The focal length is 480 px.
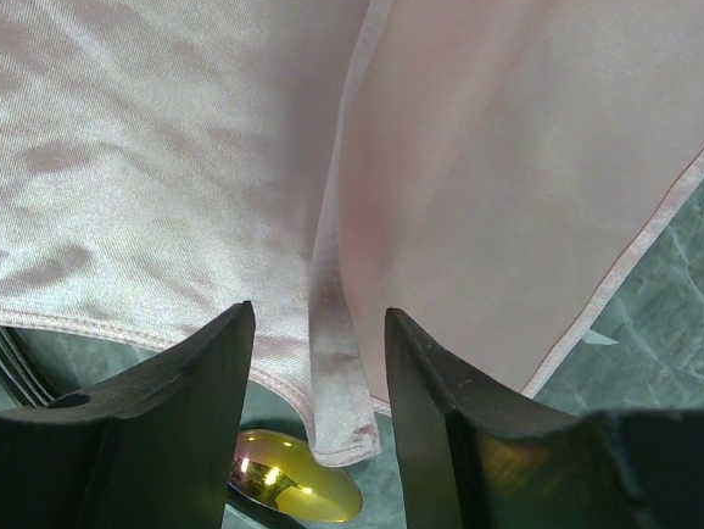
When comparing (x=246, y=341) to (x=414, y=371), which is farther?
(x=246, y=341)

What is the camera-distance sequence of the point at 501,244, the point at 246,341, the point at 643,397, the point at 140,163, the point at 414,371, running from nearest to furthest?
the point at 414,371 → the point at 246,341 → the point at 140,163 → the point at 501,244 → the point at 643,397

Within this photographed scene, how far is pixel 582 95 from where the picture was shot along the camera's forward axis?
0.526ft

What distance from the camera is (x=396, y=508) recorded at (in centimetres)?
24.4

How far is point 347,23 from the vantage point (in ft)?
0.480

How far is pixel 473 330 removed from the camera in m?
0.199

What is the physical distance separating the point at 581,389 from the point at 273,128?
0.174m

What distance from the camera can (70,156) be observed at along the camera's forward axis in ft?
0.519

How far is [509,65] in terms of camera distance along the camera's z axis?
0.155 meters

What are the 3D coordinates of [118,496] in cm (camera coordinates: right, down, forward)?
(-3.0, 3.0, 6.1)

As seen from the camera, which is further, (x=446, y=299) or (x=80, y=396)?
(x=446, y=299)

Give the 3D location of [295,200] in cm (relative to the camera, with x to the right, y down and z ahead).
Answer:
(-2.0, -2.3, 17.0)

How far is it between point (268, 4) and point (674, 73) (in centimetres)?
13.4

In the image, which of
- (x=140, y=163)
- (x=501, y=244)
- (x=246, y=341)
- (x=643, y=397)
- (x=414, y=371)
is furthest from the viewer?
(x=643, y=397)

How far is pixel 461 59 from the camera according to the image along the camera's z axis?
15.3cm

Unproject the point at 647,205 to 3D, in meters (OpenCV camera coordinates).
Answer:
(0.110, -0.022, 0.179)

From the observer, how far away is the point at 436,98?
0.518 feet

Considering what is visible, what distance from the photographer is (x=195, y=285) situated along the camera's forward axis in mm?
182

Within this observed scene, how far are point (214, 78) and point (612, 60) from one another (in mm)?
129

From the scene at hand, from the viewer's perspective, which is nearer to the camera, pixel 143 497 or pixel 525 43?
pixel 143 497

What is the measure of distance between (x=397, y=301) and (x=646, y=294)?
0.102 m

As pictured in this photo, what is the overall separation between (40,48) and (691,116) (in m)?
0.216

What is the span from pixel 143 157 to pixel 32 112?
3.7 centimetres
